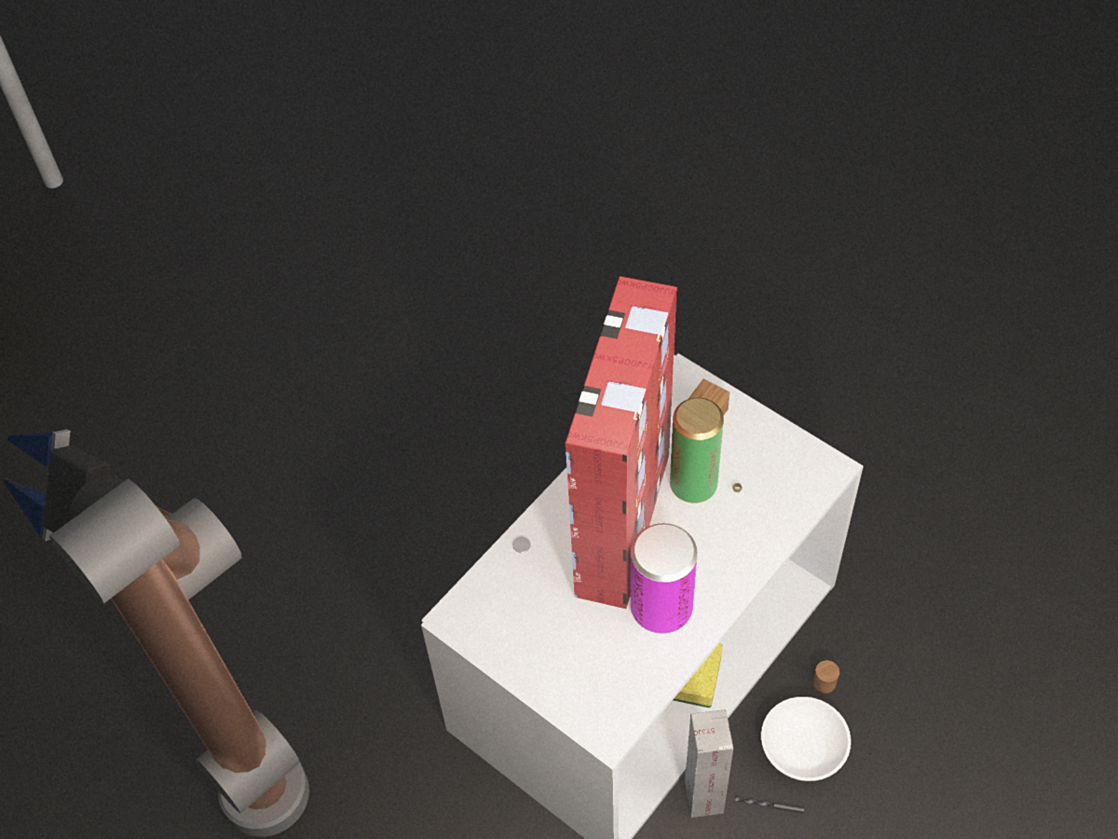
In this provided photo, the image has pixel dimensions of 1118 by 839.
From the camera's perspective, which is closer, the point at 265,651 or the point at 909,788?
the point at 909,788

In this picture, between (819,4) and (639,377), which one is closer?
(639,377)

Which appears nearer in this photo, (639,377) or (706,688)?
(639,377)

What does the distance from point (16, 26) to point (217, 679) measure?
1.503m

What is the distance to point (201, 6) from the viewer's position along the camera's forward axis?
2.586m

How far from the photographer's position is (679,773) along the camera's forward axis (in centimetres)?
177.7

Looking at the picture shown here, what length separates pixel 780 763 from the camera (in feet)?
5.829

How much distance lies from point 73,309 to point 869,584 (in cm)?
120.0

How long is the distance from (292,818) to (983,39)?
1.634 m

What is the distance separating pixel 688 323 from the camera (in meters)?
2.163

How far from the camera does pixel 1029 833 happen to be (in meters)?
1.731

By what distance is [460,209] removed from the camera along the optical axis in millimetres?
2302

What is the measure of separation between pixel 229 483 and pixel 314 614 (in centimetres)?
23.9

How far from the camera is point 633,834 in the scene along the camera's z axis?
1742 mm

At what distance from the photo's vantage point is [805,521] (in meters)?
1.652

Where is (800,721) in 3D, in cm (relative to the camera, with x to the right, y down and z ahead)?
(28.8, 35.9, 180.9)

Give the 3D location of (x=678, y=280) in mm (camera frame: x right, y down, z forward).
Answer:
(174, -202, 2209)

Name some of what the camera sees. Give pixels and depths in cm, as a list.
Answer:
- coin (521, 544): 164.6 cm
- box (708, 763): 162.2 cm
